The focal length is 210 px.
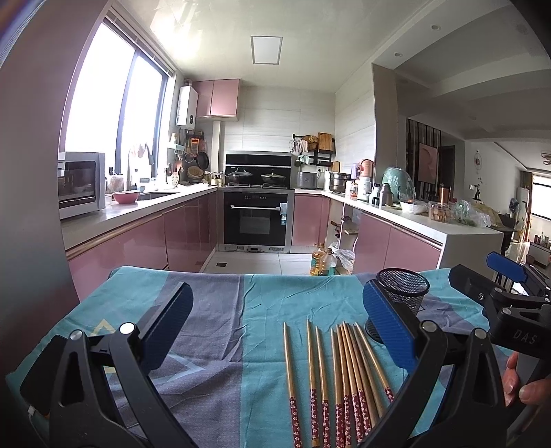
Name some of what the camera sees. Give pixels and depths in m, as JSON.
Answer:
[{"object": "oven", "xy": [256, 219], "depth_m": 2.486}]

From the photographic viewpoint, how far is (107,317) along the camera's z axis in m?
0.243

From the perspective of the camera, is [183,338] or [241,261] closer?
[183,338]

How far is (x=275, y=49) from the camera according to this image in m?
1.623

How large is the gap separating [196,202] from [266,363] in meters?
1.694

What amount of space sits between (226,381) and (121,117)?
195.2 centimetres

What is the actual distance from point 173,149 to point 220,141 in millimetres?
785

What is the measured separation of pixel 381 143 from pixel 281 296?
1.871 m

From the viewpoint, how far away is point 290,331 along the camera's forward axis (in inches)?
11.73

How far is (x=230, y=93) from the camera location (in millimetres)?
2391

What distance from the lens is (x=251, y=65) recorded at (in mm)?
2010

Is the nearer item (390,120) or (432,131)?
(390,120)

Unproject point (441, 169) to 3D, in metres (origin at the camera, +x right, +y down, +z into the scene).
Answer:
(3.044, -0.987, 2.974)

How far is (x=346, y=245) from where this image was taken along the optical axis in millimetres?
1816

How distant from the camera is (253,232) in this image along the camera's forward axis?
8.277 ft

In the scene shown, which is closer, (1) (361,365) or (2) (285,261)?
(1) (361,365)

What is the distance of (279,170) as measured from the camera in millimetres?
2744

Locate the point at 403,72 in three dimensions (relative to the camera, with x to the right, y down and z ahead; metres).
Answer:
(1.525, -1.804, 1.730)
